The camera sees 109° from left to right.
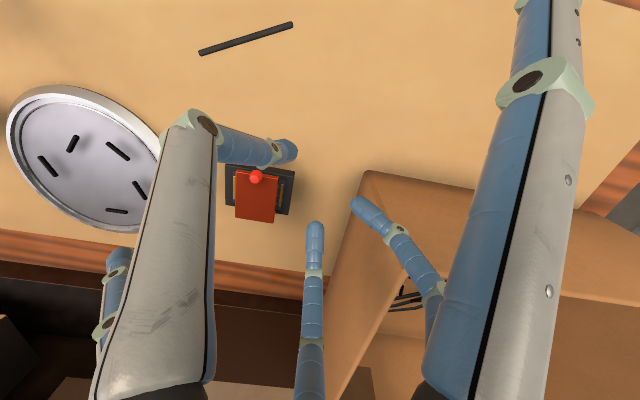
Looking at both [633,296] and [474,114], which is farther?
[474,114]

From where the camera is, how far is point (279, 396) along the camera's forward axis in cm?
39.4

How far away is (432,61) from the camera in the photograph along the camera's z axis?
1.004 feet

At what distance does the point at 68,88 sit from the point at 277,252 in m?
0.40

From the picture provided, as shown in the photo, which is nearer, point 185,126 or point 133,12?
point 185,126

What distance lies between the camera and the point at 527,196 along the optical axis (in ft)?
0.13

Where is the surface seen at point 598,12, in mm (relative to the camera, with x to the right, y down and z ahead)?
(335, -226, 279)

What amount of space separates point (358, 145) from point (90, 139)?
0.41 m

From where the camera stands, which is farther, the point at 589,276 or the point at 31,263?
the point at 31,263

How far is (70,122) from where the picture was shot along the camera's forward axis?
0.34 metres

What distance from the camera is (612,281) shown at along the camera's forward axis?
238mm

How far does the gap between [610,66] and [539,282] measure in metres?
0.48

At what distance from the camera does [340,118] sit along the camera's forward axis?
0.34 meters

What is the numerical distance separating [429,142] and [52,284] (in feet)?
2.56

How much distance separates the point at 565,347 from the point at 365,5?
0.66m

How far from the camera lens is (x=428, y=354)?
39 mm

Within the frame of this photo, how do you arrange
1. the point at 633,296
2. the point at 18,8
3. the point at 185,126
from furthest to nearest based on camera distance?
the point at 18,8, the point at 633,296, the point at 185,126

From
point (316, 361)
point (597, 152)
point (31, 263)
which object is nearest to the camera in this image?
point (316, 361)

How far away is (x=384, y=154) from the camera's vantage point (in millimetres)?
370

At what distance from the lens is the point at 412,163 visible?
37.7 centimetres

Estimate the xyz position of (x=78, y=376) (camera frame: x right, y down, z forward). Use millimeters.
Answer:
(-537, 393, 516)

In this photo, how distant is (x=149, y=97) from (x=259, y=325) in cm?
45.6

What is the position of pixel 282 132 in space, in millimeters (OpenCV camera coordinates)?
(-57, -103, 354)
